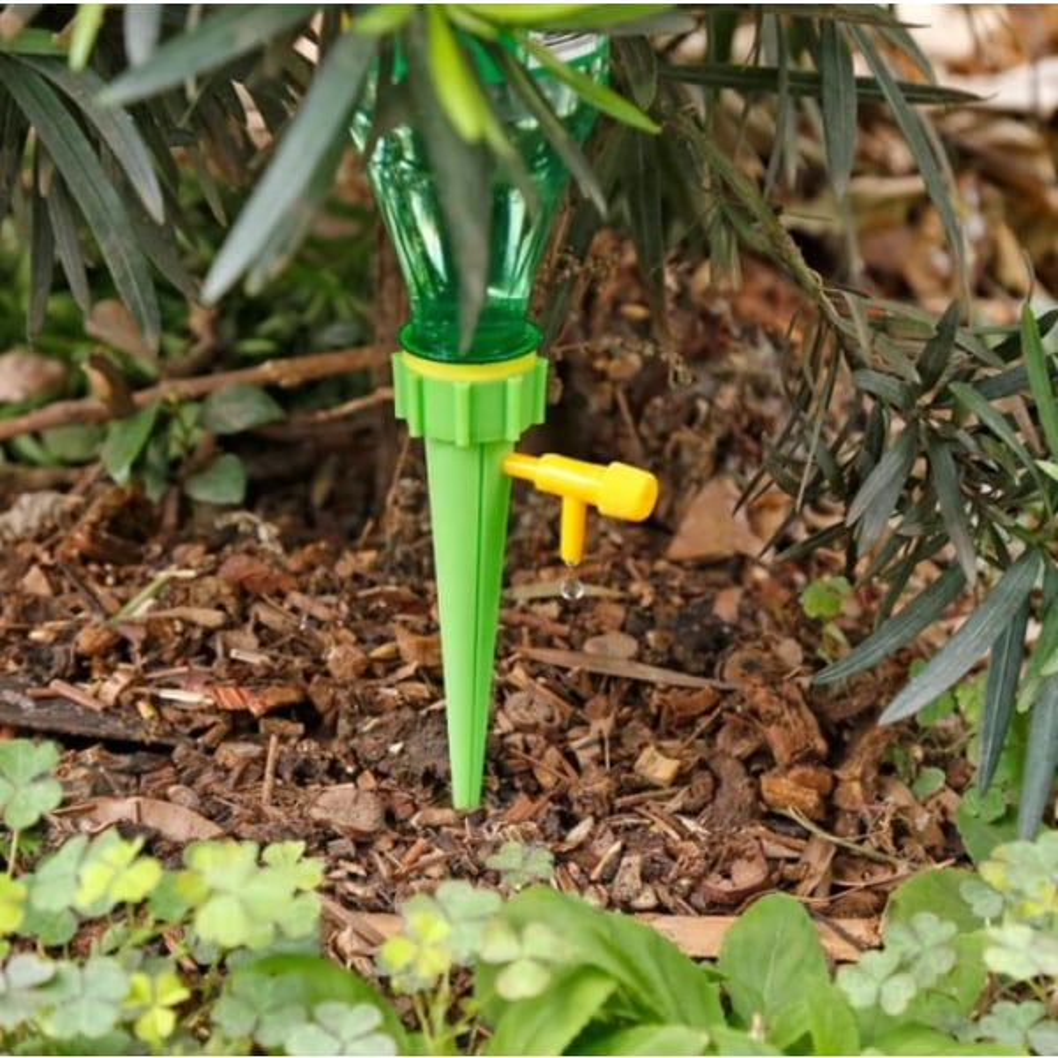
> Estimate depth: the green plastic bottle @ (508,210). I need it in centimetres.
Close to 55.6 centimetres.
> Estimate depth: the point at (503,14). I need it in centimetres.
Close to 49.1 centimetres.
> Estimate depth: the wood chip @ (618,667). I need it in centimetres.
Close to 67.9 centimetres.
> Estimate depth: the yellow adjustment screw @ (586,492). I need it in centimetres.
Close to 57.6 centimetres.
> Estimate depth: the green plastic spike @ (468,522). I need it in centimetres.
Close to 59.0 centimetres.
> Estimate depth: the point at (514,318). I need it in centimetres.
Close to 58.2 centimetres.
